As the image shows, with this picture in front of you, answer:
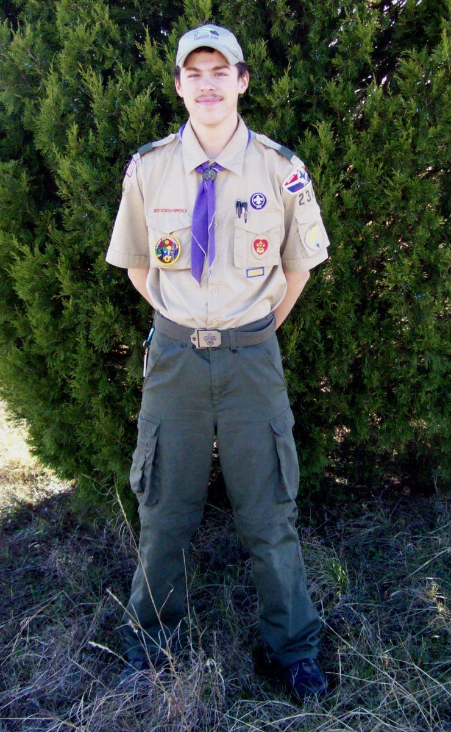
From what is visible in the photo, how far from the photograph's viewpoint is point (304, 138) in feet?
10.5

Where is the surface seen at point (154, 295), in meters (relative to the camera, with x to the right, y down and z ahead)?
(-0.29, -0.29, 2.70)

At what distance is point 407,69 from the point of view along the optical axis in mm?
2967

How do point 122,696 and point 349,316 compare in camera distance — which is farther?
point 349,316

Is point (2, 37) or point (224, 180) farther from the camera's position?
point (2, 37)

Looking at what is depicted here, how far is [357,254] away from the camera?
325 centimetres

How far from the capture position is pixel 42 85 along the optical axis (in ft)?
10.9

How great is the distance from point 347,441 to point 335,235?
141 centimetres

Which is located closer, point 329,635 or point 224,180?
point 224,180

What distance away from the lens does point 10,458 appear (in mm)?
5000

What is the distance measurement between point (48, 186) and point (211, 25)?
1.48 m

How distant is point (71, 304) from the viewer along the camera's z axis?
3217 millimetres

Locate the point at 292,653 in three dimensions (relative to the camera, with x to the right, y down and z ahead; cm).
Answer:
(28, 123, 280)

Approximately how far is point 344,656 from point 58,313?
2140mm

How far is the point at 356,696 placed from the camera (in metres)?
2.69

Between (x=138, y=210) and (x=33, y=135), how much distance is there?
1218 millimetres

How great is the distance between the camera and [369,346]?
11.0 ft

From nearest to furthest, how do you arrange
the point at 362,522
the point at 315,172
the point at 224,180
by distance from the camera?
the point at 224,180
the point at 315,172
the point at 362,522

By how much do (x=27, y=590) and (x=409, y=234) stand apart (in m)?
2.67

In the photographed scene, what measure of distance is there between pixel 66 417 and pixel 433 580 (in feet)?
6.81

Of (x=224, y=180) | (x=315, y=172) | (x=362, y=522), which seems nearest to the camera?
(x=224, y=180)

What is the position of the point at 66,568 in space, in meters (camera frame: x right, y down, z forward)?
(-0.86, 1.10, 3.56)

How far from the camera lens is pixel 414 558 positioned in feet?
11.6
